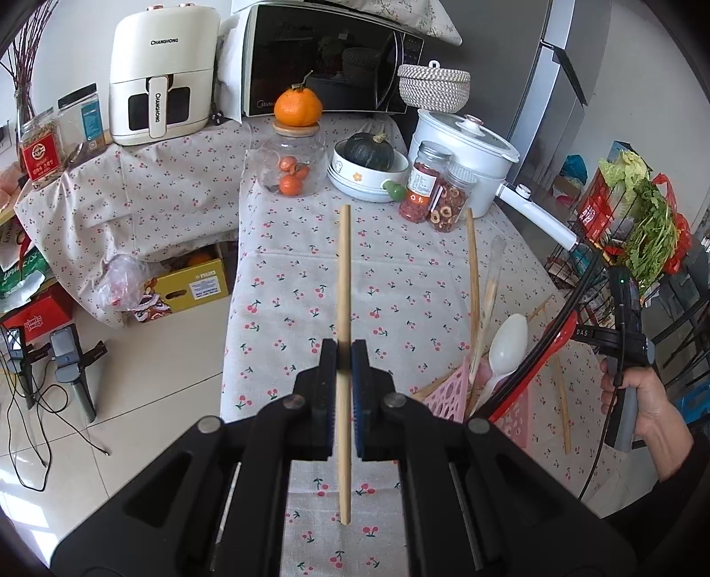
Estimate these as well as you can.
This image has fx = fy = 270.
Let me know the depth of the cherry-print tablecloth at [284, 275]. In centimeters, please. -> It's roughly 35.0 cm from the lens.
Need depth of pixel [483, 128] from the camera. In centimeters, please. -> 51.2 cm from the camera.
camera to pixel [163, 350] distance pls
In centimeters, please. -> Estimated at 53.8 cm.
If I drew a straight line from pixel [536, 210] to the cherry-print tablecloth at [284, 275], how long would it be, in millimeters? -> Somewhere around 497 mm.
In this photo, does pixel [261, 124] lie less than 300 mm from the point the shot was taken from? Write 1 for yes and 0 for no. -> 0
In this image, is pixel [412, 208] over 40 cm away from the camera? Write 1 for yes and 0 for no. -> 1
